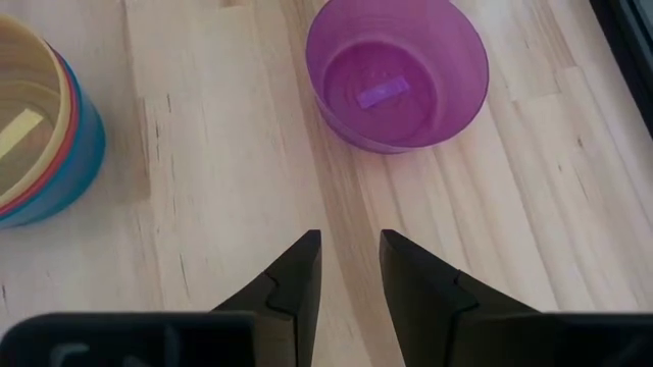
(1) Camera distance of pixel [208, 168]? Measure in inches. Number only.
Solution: 8.8
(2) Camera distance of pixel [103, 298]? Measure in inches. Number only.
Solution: 7.8
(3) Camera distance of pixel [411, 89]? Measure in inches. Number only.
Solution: 10.1
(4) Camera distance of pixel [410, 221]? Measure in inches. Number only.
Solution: 9.2
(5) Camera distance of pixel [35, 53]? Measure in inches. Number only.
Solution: 7.4
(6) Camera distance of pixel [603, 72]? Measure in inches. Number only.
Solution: 11.2
